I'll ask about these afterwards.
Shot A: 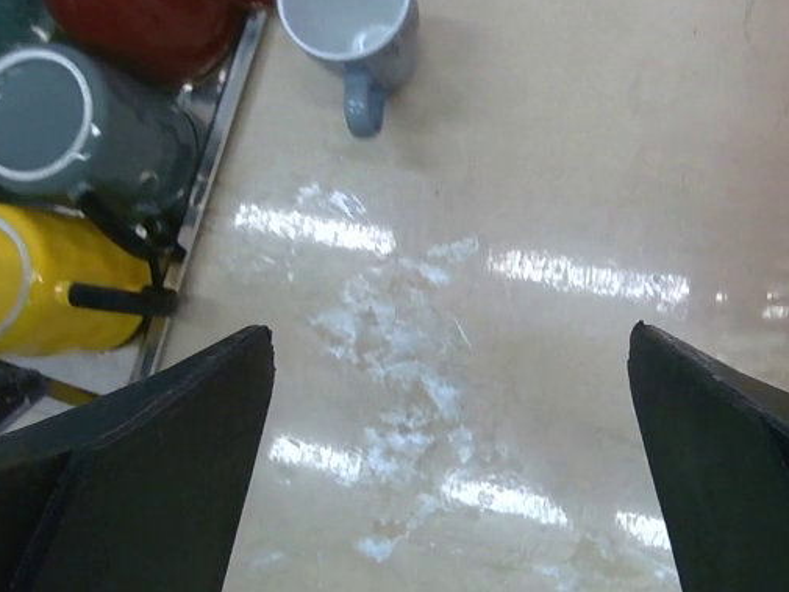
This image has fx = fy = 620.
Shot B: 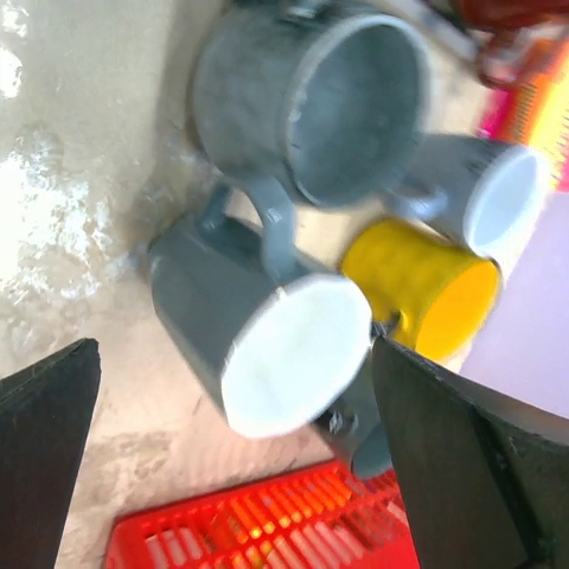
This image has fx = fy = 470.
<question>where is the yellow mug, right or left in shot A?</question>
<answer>left</answer>
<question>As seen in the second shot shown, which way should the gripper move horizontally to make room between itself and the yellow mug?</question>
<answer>left</answer>
